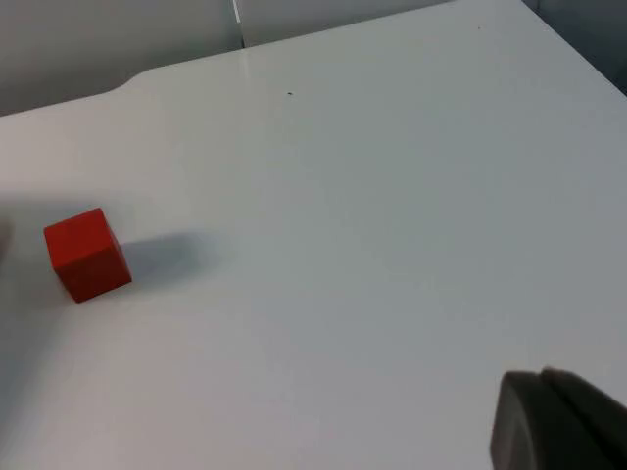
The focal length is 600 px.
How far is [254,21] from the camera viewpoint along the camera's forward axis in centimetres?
76.0

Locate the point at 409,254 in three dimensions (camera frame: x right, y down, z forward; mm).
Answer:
(83, 2, 515)

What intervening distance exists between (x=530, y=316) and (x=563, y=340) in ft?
0.095

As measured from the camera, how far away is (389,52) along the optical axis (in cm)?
72.4

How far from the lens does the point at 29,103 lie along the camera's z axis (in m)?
0.763

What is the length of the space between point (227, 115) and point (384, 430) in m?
0.403

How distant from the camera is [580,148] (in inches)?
23.00

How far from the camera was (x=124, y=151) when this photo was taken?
0.640 metres

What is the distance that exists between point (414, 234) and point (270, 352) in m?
0.169

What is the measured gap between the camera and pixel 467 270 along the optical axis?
0.498 meters

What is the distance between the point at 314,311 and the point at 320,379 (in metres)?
0.061

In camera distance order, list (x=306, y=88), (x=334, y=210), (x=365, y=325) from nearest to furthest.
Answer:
(x=365, y=325)
(x=334, y=210)
(x=306, y=88)

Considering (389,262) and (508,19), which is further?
(508,19)

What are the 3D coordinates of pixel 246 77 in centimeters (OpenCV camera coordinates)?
(-7.9, -20.8, 71.4)

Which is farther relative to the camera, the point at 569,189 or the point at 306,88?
the point at 306,88

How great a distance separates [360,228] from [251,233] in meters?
0.100

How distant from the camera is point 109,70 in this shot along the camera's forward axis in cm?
75.9

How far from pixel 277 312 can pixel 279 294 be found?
19mm

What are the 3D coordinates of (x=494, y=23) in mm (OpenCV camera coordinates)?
(225, -284, 746)

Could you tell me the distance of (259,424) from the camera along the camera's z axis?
42.5 cm

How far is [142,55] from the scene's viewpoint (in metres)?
0.756

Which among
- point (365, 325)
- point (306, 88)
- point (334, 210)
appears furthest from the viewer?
point (306, 88)

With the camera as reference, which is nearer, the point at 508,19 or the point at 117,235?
the point at 117,235
